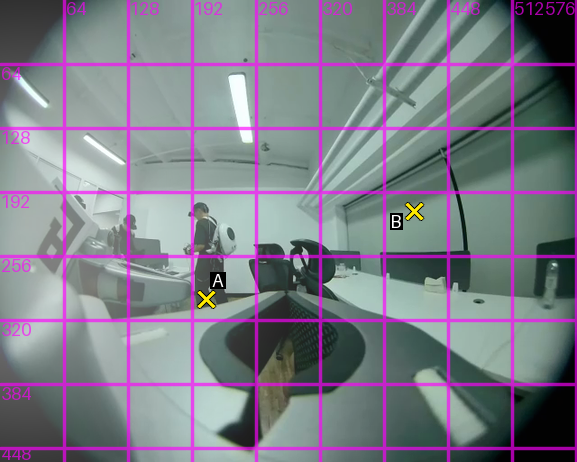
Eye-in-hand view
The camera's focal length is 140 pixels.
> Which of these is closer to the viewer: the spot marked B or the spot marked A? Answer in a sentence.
The nearer one is the spot marked B.
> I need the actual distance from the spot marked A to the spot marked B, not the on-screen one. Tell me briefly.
Roughly 7.8 feet in a straight line.
